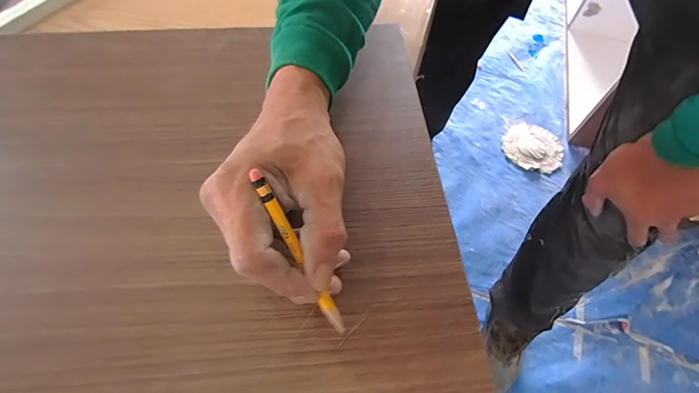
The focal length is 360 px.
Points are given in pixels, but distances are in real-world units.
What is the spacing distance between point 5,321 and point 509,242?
40.29 inches

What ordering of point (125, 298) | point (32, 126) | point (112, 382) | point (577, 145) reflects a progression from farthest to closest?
point (577, 145) → point (32, 126) → point (125, 298) → point (112, 382)

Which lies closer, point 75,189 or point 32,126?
point 75,189

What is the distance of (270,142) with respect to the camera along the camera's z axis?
218 mm

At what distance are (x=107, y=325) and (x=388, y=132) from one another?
0.268 metres

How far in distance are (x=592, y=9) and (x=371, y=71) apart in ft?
4.905

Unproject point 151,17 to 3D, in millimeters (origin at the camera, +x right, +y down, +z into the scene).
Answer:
(-257, -232, 460)

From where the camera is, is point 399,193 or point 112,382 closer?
point 112,382

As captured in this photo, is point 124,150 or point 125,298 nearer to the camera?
point 125,298

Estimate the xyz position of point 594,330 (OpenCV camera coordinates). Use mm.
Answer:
(610, 333, 886)

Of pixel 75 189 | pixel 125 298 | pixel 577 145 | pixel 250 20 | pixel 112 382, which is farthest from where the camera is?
pixel 577 145

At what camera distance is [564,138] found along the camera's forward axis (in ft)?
3.928

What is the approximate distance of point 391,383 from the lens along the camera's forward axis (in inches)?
8.91

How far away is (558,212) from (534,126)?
2.236 ft

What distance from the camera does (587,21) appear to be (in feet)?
4.600

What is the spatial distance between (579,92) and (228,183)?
165.8cm

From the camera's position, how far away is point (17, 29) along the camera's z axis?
410 millimetres

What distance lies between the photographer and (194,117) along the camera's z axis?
33.8cm

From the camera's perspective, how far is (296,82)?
0.259m

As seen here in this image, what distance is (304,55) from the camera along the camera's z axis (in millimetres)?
266

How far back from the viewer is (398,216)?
29.1 cm

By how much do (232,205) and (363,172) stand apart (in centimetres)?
13.6

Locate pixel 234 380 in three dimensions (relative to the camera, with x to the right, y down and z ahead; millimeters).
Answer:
(-73, 117, 226)
